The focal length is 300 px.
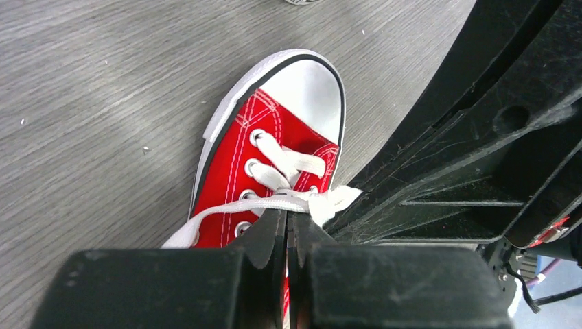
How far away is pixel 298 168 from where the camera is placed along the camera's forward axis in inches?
6.45

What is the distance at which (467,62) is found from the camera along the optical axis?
0.10 m

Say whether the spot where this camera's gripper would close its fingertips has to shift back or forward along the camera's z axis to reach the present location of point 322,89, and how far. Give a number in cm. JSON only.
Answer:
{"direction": "forward", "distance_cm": 3.6}

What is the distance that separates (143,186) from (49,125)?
5.2 cm

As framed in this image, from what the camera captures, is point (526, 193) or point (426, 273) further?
point (526, 193)

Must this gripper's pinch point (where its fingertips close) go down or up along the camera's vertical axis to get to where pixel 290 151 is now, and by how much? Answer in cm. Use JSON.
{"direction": "up", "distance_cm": 2.6}

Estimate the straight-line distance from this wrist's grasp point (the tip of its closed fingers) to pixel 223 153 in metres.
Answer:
0.04

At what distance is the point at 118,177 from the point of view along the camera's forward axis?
0.521 ft

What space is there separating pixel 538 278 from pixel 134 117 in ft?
1.85

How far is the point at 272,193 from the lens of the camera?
6.04 inches

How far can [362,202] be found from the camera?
0.11 meters

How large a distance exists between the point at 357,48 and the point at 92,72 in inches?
7.98

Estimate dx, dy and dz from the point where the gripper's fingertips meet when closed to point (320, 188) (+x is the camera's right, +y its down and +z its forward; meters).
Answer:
(0.020, -0.005, 0.020)

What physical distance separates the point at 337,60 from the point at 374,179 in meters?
0.16

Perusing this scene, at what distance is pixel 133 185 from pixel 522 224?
186 millimetres

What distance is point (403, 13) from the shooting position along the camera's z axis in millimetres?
297

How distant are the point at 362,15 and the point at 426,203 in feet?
0.70

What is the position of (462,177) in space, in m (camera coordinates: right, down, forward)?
(0.067, 0.005, 0.115)

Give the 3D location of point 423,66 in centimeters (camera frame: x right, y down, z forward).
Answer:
(14.1, -10.6, 31.4)

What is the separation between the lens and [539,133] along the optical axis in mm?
100

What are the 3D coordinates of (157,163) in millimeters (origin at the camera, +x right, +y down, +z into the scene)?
(-77, -1, 170)

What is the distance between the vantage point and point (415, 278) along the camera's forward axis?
32 mm

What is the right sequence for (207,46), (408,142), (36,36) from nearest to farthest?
(408,142) → (36,36) → (207,46)

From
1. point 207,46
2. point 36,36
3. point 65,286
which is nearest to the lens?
point 65,286

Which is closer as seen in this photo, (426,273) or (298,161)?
(426,273)

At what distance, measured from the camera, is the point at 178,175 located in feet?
0.58

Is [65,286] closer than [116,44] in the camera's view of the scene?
Yes
